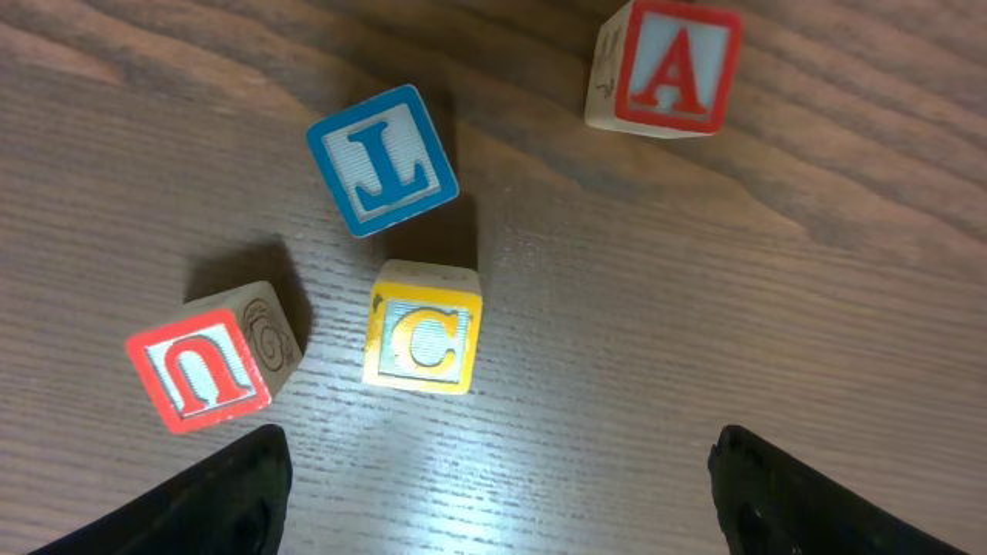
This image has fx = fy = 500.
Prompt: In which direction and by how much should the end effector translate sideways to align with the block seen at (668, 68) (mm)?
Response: Right 44 millimetres.

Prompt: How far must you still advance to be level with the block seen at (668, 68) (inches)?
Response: 2.6 inches.

